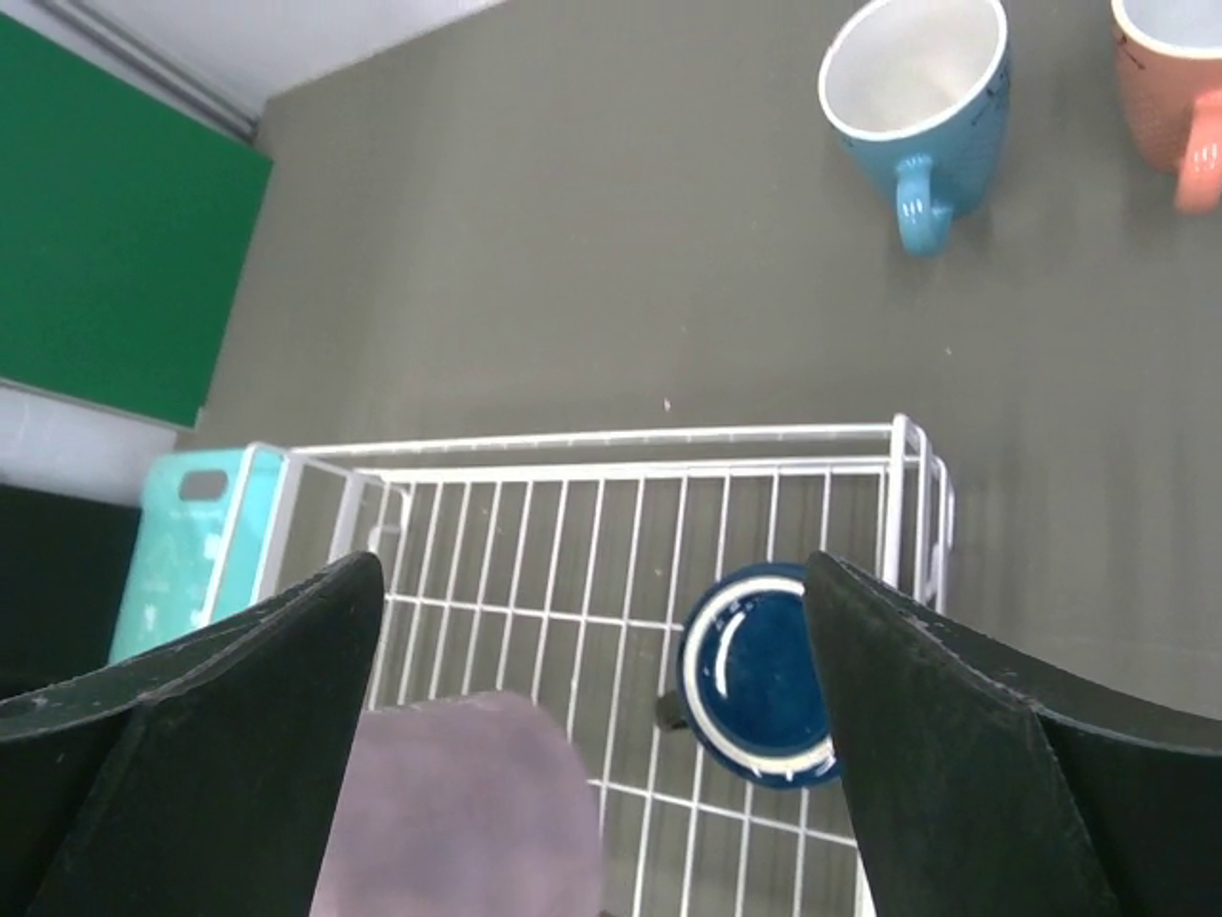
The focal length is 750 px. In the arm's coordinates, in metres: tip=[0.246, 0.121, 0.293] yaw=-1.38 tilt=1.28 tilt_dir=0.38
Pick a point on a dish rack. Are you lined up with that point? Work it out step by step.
Dish rack: pixel (548, 562)
Spot straight below the gripper: (886, 670)
Offset right in the image ≈ -0.207 m
Offset up in the image ≈ 0.079 m
Image right, in the arm's axes = (cos(yaw), sin(yaw)) = (cos(-1.38), sin(-1.38)) = (0.190, -0.982)
Image up, in the arm's axes = (-sin(yaw), cos(yaw)) = (0.982, 0.190)
Move = offset right · image right + offset up · image up = -0.207 · (0.190, -0.982) + 0.079 · (0.982, 0.190) = (0.038, 0.218) m
Goal = tip + move = (0.246, 0.121) + (0.038, 0.218) = (0.284, 0.339) m
Length of the move = √(0.038² + 0.218²) = 0.221 m
Lined up (within 0.02 m)? 0.221 ≥ 0.02, so no
